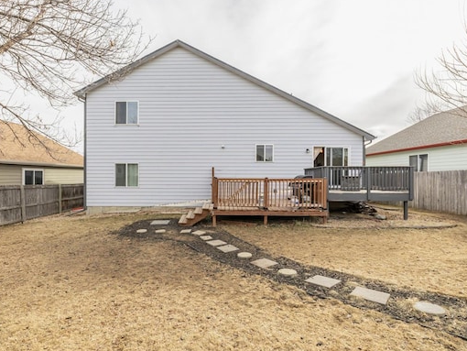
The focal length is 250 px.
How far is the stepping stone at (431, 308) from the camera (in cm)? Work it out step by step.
Opposite edges: (413, 304), (445, 312)
Physical size: about 38.8 cm
Size in the image = sqrt((445 - 413)^2 + (312 - 304)^2) = 33 px
Depth = focal length * physical size / size in the image = 250 * 38.8 / 33 = 293.9 cm
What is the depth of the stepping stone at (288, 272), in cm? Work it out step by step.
Opposite edges: (277, 271), (297, 273)
Physical size: about 31.9 cm
Size in the image = sqrt((297 - 277)^2 + (273 - 271)^2) = 20 px
Depth = focal length * physical size / size in the image = 250 * 31.9 / 20 = 398.8 cm
